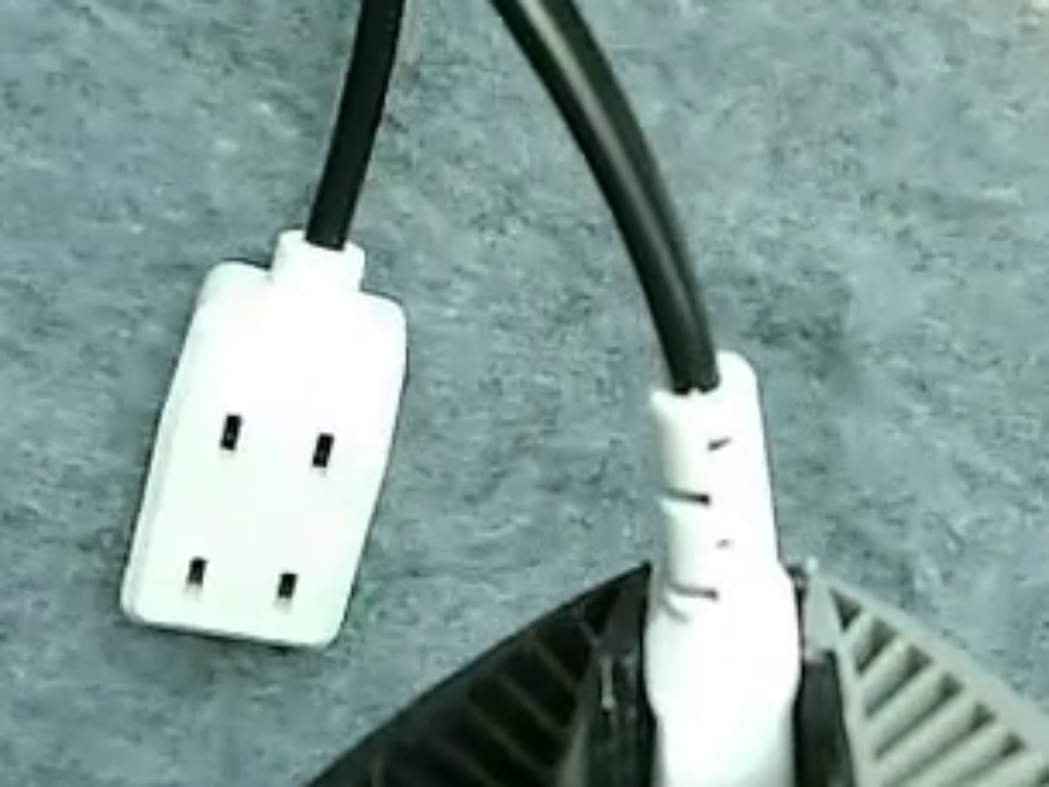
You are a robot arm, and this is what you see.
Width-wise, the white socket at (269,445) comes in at 0.029 m.
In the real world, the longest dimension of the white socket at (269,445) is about 0.055 m.
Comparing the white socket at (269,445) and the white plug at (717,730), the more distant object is the white socket.
